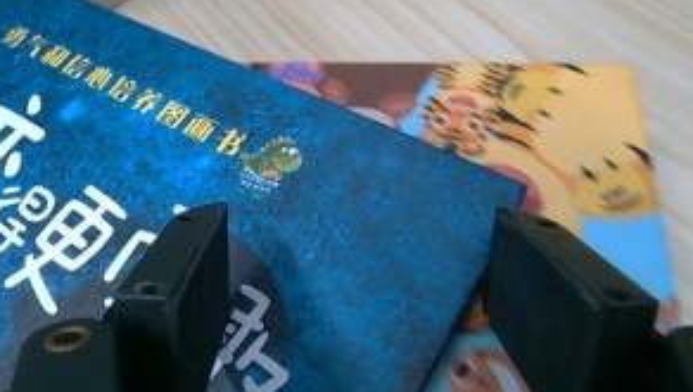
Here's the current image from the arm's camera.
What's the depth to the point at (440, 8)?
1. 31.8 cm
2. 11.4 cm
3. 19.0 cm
3
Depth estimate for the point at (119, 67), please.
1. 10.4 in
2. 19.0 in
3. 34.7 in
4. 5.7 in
4
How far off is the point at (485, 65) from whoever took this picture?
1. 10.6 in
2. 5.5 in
2
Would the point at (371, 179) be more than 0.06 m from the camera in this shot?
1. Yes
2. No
1
